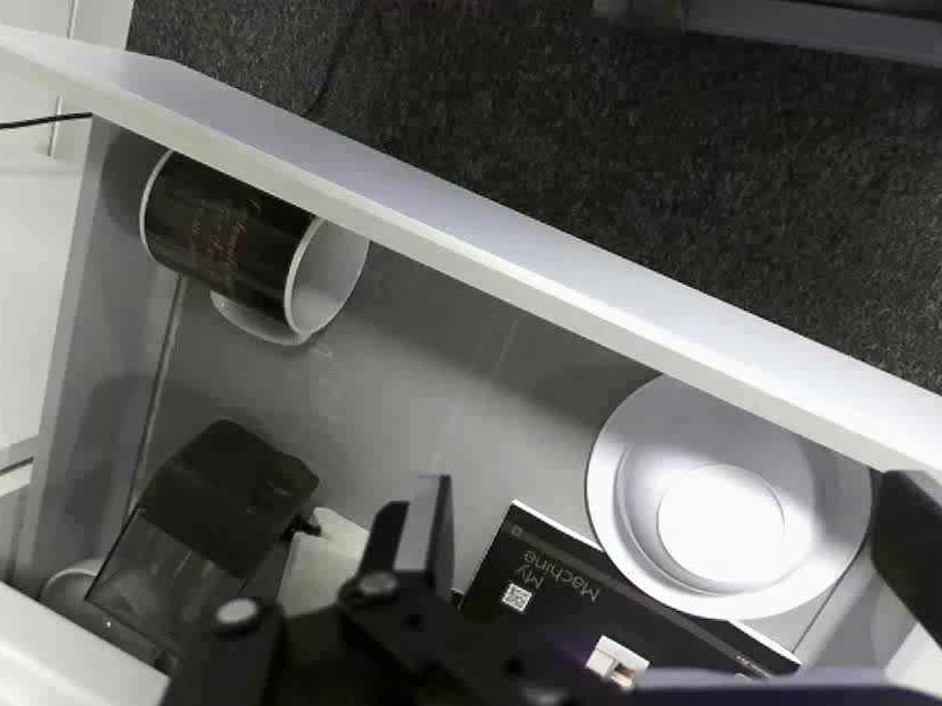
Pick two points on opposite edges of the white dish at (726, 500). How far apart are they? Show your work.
True size ~ 16.4 cm
Opposite edges: (591, 455), (844, 571)
Apparent size = sqrt((844 - 591)**2 + (571 - 455)**2) = 278 px
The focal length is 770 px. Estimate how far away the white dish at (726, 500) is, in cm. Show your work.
Distance = focal length * true size / apparent size = 770 * 16.4 / 278 = 45.4 cm
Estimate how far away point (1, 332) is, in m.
0.67
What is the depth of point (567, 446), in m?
0.50
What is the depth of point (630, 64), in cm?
107.8
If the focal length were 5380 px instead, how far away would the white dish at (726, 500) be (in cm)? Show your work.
Distance = focal length * true size / apparent size = 5380 * 16.4 / 278 = 317.4 cm
